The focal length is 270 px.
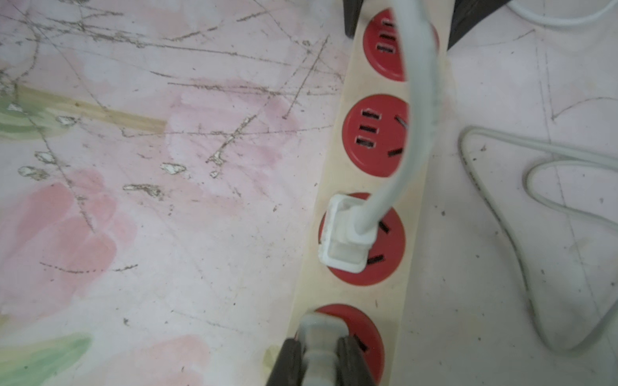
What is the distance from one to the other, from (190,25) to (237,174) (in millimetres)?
90

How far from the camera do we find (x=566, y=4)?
174mm

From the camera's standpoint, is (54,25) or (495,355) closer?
(495,355)

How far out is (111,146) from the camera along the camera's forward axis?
0.148 m

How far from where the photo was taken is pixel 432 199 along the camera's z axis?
0.485ft

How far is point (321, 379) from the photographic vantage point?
0.241ft

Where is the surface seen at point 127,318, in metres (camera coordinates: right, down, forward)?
(-0.090, 0.059, 0.133)

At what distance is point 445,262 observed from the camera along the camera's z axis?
14.2 cm

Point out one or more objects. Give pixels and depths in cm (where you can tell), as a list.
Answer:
- grey plug (320, 333)
- power strip (406, 254): 10.8 cm

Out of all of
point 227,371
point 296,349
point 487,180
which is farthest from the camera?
point 487,180

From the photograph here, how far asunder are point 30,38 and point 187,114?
0.324 feet

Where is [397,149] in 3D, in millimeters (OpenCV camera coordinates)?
(39, -18, 116)

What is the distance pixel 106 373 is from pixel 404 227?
0.156 m

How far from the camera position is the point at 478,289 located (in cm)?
14.0

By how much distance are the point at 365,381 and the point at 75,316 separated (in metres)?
0.146

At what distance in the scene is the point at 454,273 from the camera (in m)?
0.141

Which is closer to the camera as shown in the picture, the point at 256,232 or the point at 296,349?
the point at 296,349

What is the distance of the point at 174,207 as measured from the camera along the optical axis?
0.470ft
